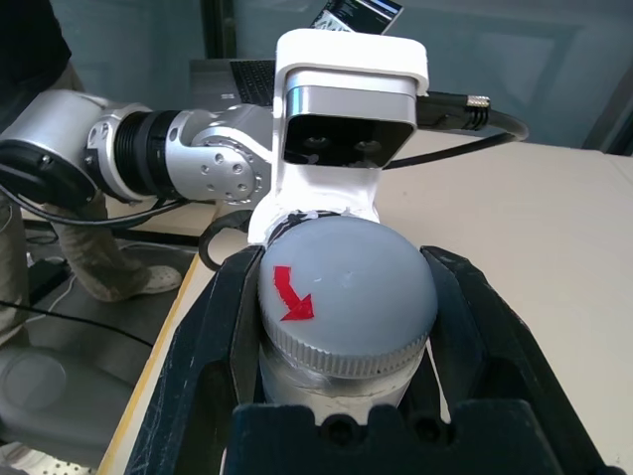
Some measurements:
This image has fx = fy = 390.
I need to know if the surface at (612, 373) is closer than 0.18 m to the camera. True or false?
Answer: false
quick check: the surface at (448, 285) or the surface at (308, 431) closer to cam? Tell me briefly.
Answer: The surface at (308, 431), I think.
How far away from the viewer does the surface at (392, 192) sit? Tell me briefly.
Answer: 0.550 m or so.
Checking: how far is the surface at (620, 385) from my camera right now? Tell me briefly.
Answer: Approximately 0.338 m.
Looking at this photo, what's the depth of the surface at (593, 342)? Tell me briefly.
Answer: The camera is 0.373 m from the surface at (593, 342).
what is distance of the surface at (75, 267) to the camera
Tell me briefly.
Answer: I'd estimate 1.029 m.
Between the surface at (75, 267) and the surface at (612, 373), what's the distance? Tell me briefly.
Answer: My estimate is 1.141 m.
